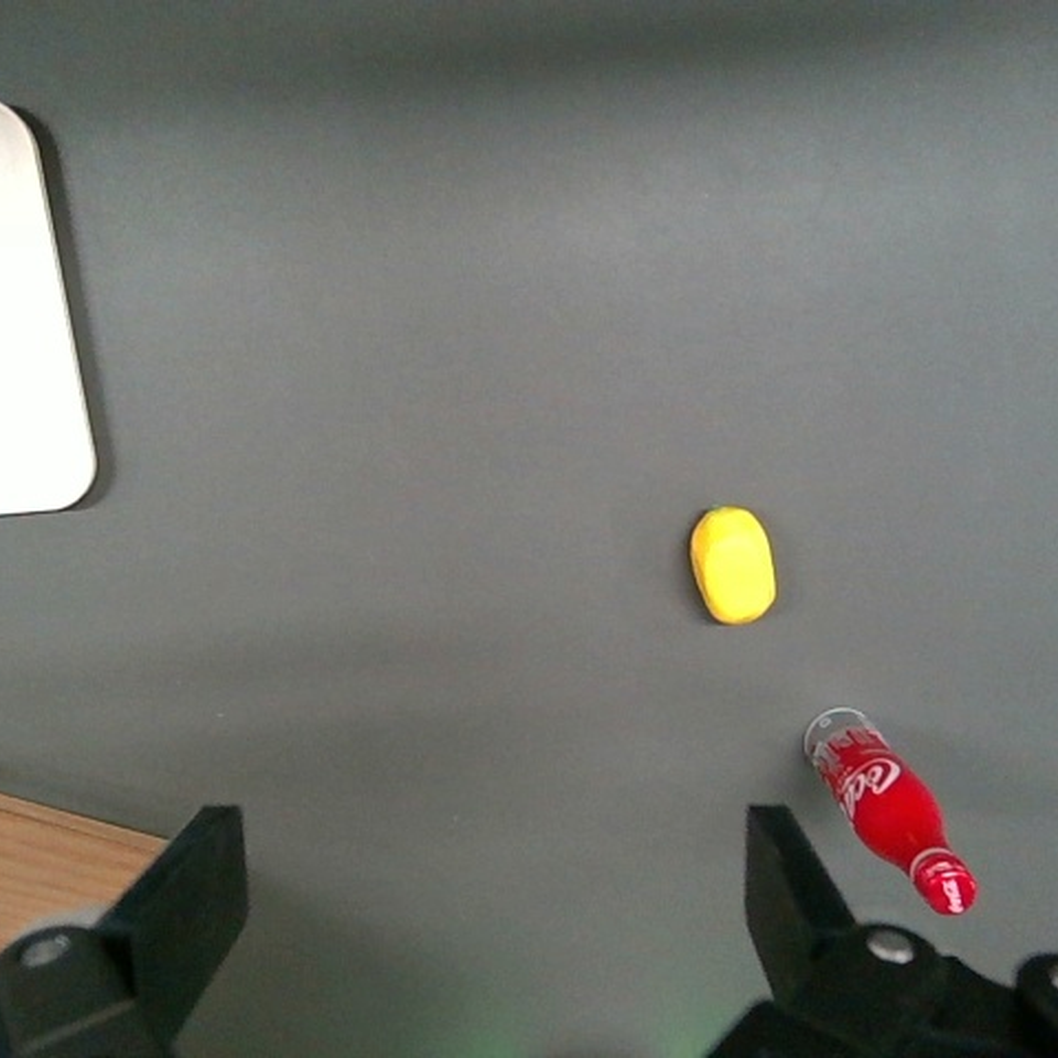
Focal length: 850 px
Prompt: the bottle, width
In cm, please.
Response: ~4.9 centimeters

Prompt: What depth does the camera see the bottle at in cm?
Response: ~50.1 centimeters

